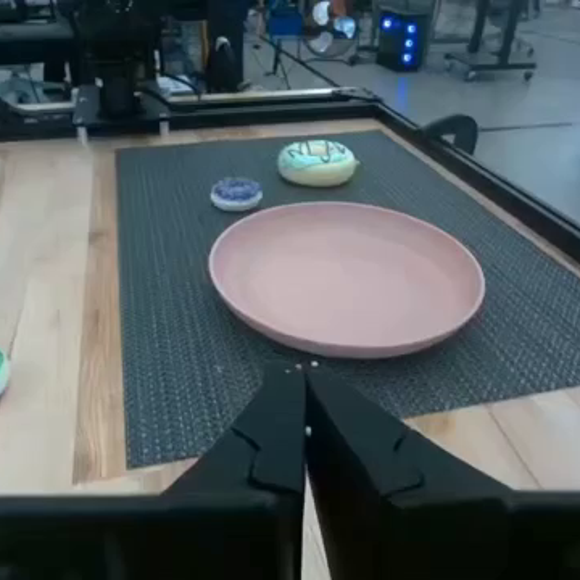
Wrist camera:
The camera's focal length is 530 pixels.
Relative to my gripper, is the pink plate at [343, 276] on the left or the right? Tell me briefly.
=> Right, judging by the image.
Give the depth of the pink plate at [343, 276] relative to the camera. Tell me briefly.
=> Estimated at 15.9 inches.
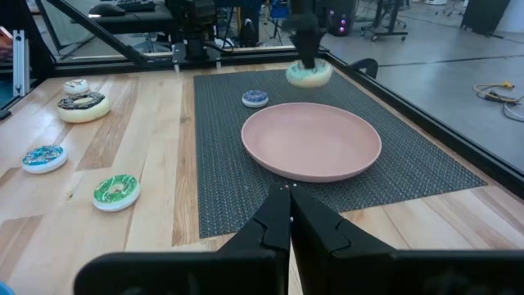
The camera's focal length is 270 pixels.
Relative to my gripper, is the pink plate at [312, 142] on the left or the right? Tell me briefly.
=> Right, judging by the image.
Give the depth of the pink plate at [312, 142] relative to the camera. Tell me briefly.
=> Estimated at 15.8 inches.
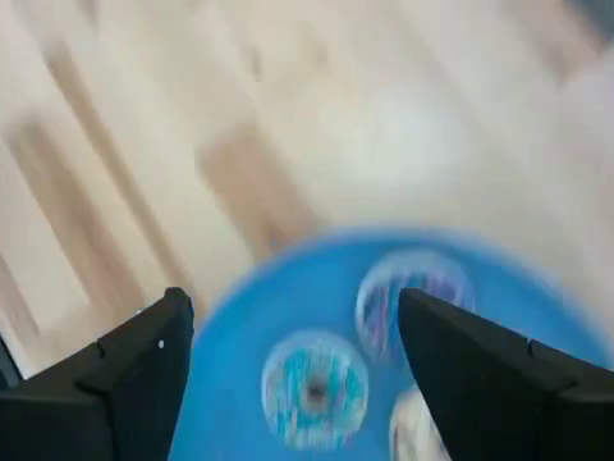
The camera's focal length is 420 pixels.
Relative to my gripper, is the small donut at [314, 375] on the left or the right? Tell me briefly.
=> Right, judging by the image.
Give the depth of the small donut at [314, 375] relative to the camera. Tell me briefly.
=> Estimated at 7.4 inches.
